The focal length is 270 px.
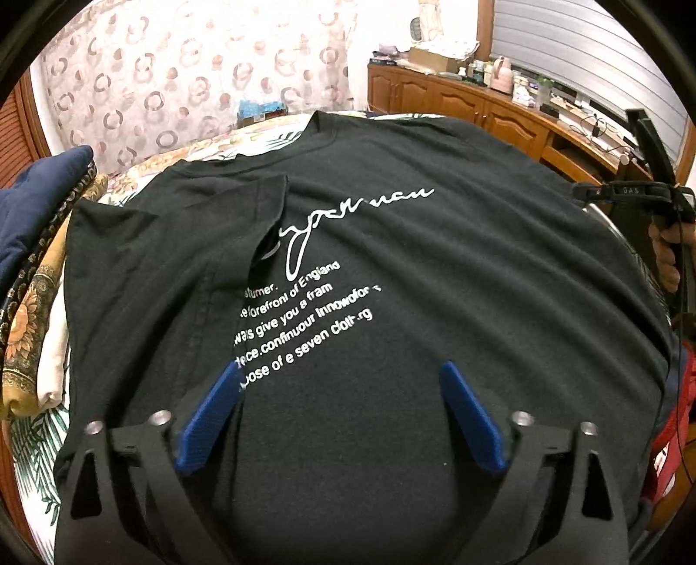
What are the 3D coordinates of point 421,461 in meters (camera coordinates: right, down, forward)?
(0.031, 0.066, 0.087)

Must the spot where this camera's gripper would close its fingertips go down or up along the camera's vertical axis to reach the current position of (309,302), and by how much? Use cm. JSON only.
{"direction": "up", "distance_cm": 3.0}

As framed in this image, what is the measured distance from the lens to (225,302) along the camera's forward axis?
4.88 inches

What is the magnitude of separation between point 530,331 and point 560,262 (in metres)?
0.08

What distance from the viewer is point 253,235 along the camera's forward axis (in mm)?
145

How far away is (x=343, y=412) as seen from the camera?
0.10m

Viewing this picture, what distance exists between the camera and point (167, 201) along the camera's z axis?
19.2cm

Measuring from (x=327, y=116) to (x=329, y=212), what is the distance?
0.17m

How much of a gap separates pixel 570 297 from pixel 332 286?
15.4 centimetres

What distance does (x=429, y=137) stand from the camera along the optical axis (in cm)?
24.7

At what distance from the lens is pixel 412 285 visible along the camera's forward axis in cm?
13.6

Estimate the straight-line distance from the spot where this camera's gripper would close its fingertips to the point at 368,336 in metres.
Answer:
0.02

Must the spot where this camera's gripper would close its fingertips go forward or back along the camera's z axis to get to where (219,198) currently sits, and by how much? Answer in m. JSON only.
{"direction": "forward", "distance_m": 0.051}

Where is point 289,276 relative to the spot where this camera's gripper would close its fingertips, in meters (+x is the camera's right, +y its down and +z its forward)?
(-0.027, -0.043, 0.010)

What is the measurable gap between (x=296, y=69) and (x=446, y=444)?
200.4 cm

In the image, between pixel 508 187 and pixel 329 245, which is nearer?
pixel 329 245

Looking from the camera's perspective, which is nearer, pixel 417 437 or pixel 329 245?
pixel 417 437

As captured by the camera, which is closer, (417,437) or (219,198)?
(417,437)

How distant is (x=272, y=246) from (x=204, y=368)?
0.08 metres

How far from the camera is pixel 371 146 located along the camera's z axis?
0.23 metres

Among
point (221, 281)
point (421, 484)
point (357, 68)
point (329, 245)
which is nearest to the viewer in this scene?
point (421, 484)

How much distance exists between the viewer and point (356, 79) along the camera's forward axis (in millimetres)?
1525

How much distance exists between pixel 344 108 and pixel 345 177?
1.94 metres

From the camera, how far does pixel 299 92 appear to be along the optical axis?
145.3cm

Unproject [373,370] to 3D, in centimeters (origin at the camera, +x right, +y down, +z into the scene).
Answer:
(1.3, 3.3, 11.1)

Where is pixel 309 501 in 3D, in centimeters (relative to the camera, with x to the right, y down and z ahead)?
(-1.2, 7.8, 7.7)

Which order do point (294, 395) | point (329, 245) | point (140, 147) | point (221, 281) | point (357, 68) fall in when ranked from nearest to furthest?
point (294, 395) → point (221, 281) → point (329, 245) → point (140, 147) → point (357, 68)
